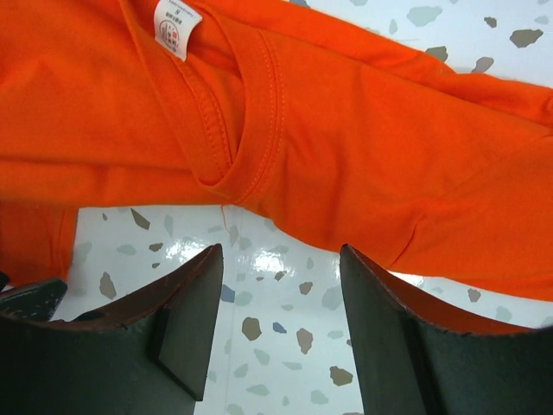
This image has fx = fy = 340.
Operator: Tell me the distance between the spot at pixel column 242, row 171 and the spot at pixel column 281, row 201. Report lengths in cm. Answer in JSON.
Robot: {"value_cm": 3.1}
Operator: Tell me the distance between the spot at pixel column 439, row 176 and the spot at pixel column 246, row 106. Report lengths in cm. Answer in JSON.
Robot: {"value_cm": 12.5}
Operator: Tell me the distance between the spot at pixel column 99, row 194 and the spot at pixel column 182, row 230. Report lengths in cm. Answer in JSON.
Robot: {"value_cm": 5.8}
Operator: The spot at pixel column 182, row 230 is how far from the camera, in cm? Answer in JSON.
Robot: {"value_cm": 24.0}
Operator: What distance is the spot at pixel column 439, row 176 from the camera at, in cm? Answer in JSON.
Robot: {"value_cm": 20.9}
Operator: What's the distance from my viewpoint to the spot at pixel column 242, row 171, in cm? Answer in JSON.
Robot: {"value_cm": 20.1}
Operator: How far back from the lens is the spot at pixel column 399, row 35, in cm? Answer in JSON.
Robot: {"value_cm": 21.2}
